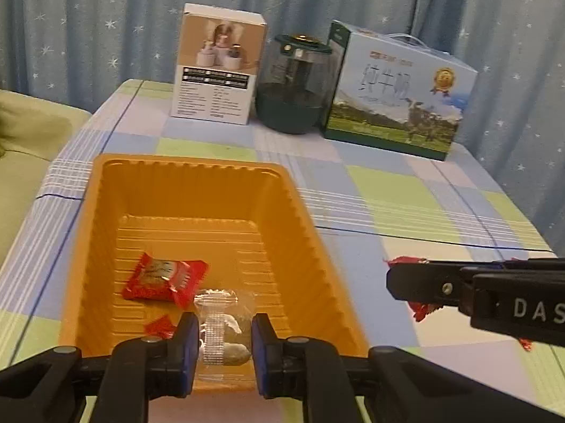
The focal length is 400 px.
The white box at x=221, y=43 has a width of 133 millimetres.
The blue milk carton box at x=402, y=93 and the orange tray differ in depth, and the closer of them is the orange tray.
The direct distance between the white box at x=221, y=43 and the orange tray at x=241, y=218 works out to 312 millimetres.
